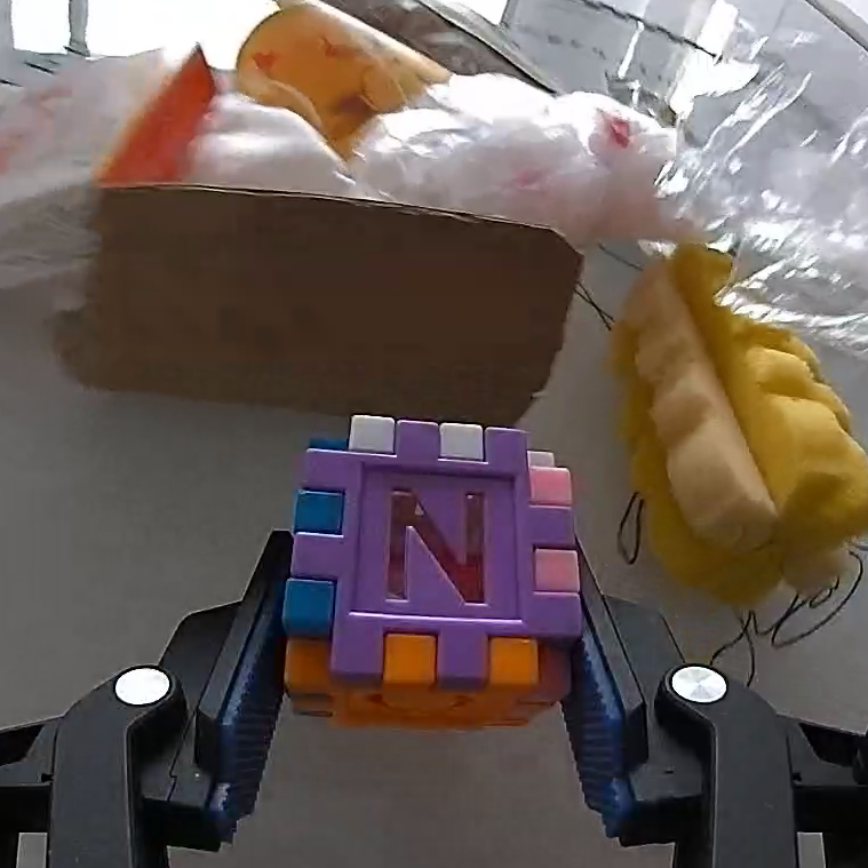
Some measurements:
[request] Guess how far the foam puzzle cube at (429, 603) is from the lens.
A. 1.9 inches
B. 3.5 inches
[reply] B
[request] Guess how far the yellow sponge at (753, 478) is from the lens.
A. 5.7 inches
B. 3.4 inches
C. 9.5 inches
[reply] A
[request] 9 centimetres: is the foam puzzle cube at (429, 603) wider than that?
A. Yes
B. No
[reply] B
